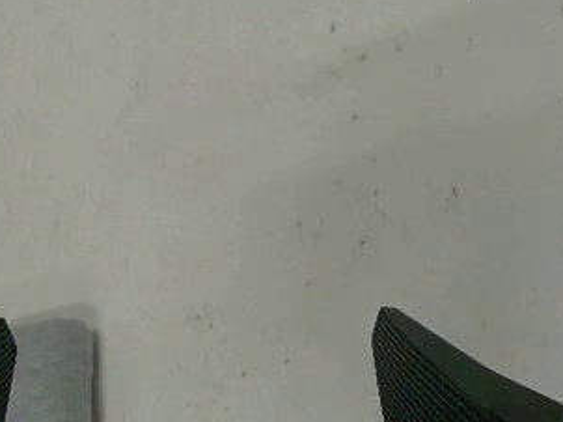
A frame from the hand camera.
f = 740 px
[request] Find the distance between the spot at pixel (170, 23) and the camera. In meters, please.
[reply] 0.339 m
[request] Work out which of the spot at pixel (232, 217) and the spot at pixel (496, 292) is closer to the camera.
[reply] The spot at pixel (496, 292)
[request] Estimate how far from the lens the spot at pixel (493, 350) is. In meters, please.
[reply] 0.224 m
[request] For this image, is the camera closer to the spot at pixel (330, 223) or not, when compared with the spot at pixel (489, 318)? Yes or no?
[reply] No
[request] what depth is the spot at pixel (189, 96) at
In meters, please.
[reply] 0.321 m
[request] How far from the spot at pixel (232, 217) is the spot at pixel (496, 292)? In meters, please.
[reply] 0.108 m
[request] Tell me how far it is between the spot at pixel (330, 223) and the spot at pixel (493, 350). In meters, please.
[reply] 0.072 m
[request] what is distance between the spot at pixel (489, 318) and the spot at pixel (170, 23)
In meters, please.
[reply] 0.199 m
